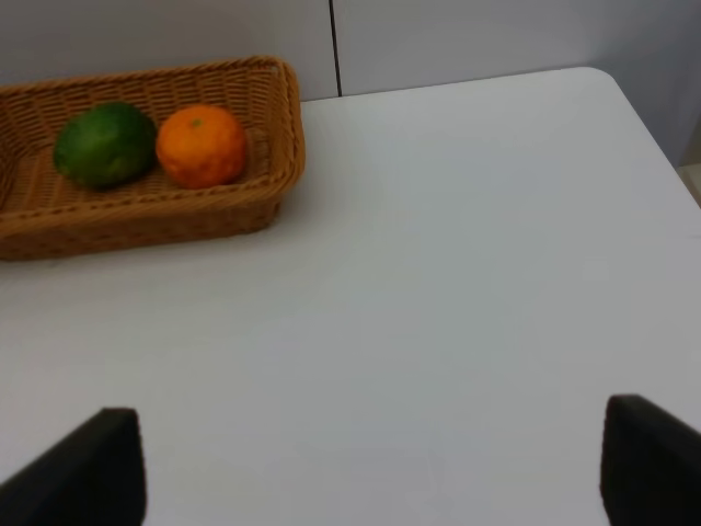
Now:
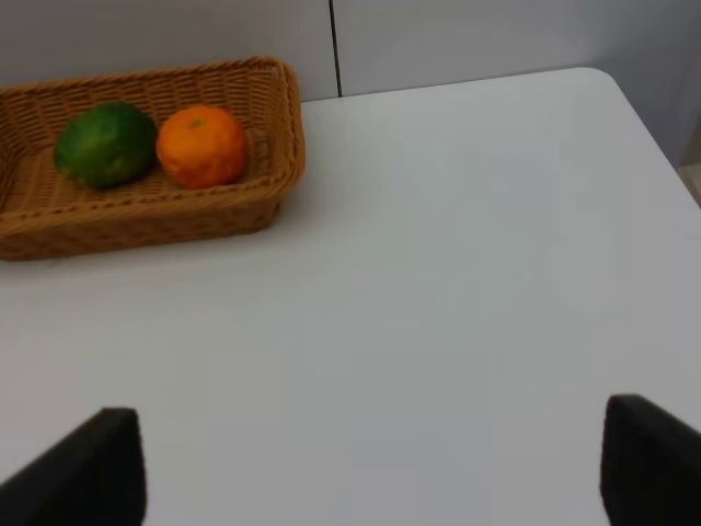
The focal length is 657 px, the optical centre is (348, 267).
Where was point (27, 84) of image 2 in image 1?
[27, 84]
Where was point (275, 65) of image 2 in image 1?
[275, 64]
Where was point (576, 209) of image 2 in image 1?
[576, 209]
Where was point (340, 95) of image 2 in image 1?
[340, 95]
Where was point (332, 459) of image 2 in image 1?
[331, 460]
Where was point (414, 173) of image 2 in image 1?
[414, 173]
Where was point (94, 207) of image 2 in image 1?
[93, 207]
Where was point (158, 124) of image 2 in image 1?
[157, 124]
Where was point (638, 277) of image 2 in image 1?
[638, 278]
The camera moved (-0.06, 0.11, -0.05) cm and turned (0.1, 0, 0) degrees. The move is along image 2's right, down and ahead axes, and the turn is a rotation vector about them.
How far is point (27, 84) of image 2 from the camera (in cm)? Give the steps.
In image 1: (27, 84)
Lens distortion: small
Without the rotation = (27, 84) rotated by (-0.1, 0, 0) degrees = (27, 85)
Disparity in y = 85 − 84 = 1 px, too small to triangulate
Depth ≈ 62.2 cm
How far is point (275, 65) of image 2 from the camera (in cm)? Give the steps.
In image 1: (275, 64)
Lens distortion: small
Without the rotation = (275, 64) rotated by (-0.1, 0, 0) degrees = (275, 65)
Disparity in x = 275 − 275 = 0 px, too small to triangulate
Depth ≈ 62.8 cm
